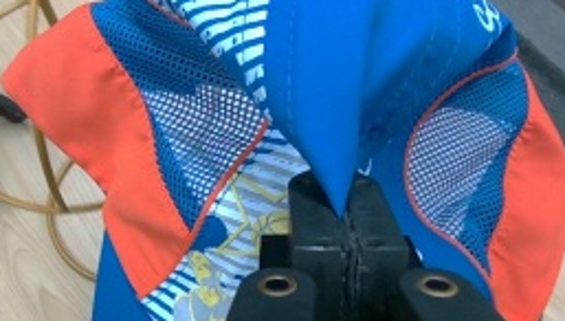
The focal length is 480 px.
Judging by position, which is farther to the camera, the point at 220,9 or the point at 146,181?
the point at 146,181

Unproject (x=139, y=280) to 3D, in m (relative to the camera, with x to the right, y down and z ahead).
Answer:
(-0.039, 0.033, 0.130)

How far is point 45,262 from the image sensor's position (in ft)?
1.338

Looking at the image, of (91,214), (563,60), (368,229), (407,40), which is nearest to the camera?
(368,229)

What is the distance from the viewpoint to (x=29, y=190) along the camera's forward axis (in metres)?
0.437

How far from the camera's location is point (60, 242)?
16.35 inches

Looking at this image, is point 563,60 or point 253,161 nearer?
point 253,161

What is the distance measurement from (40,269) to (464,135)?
390mm

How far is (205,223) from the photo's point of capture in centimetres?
12.3

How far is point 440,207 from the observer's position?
126mm

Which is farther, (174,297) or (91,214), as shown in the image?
(91,214)

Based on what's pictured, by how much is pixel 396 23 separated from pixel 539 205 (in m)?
0.065

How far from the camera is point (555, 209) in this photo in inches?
5.16

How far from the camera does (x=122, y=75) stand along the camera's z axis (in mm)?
130

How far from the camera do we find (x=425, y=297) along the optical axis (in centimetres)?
6.7

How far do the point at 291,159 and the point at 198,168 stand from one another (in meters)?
0.024

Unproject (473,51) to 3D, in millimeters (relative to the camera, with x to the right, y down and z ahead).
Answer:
(44, -25, 110)

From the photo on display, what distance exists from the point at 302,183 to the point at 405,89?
3.3cm

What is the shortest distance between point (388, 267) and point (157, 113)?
3.04 inches

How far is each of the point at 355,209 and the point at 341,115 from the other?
0.019 m

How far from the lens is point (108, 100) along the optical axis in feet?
0.440

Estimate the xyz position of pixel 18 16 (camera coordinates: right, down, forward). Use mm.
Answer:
(-291, -159, 534)

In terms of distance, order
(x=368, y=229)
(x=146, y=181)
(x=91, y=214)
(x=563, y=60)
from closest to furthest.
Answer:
(x=368, y=229), (x=146, y=181), (x=91, y=214), (x=563, y=60)
